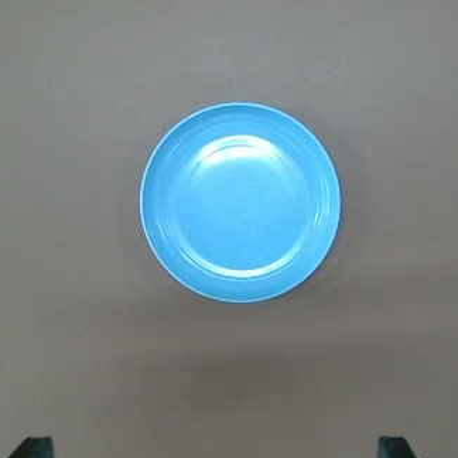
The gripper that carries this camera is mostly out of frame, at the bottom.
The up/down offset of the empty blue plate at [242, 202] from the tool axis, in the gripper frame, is 7 cm up.
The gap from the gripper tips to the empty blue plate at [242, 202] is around 41 cm.
